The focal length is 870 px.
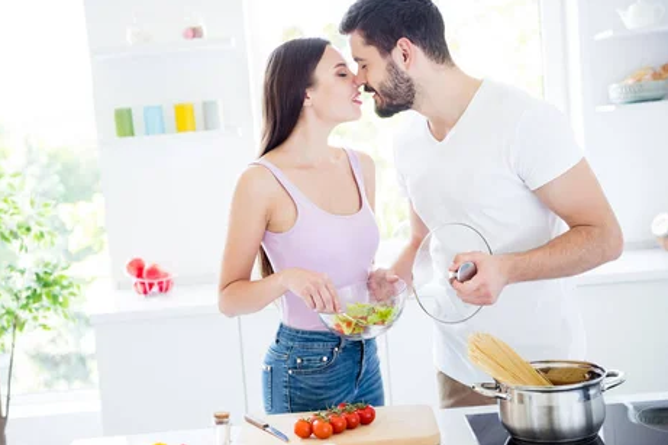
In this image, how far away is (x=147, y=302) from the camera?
3.46 meters

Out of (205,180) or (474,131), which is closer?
(474,131)

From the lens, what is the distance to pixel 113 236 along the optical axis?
3.91m

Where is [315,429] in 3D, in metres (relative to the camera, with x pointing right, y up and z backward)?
(-0.04, -0.40, -1.69)

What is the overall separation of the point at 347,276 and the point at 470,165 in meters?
0.42

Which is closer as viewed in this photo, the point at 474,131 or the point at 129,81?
the point at 474,131

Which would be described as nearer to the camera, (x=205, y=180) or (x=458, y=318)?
(x=458, y=318)

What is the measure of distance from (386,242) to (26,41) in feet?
6.26

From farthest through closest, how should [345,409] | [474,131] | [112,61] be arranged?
[112,61]
[474,131]
[345,409]

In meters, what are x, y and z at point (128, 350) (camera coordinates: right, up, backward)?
(-0.78, -0.48, -3.29)

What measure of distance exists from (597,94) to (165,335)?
2138mm

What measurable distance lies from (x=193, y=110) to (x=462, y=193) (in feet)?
6.07

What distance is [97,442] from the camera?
1871 millimetres

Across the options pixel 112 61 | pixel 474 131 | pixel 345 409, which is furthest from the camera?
pixel 112 61

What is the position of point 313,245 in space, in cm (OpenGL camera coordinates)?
(-5, -6, -221)

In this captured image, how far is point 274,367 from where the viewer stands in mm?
2174

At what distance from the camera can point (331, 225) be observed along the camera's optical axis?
7.32ft

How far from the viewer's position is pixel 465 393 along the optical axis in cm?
223

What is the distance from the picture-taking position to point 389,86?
2227 mm

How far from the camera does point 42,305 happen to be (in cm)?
350

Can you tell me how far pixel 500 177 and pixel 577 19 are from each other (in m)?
1.99

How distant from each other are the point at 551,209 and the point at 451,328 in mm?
390

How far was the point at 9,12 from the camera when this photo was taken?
4046mm
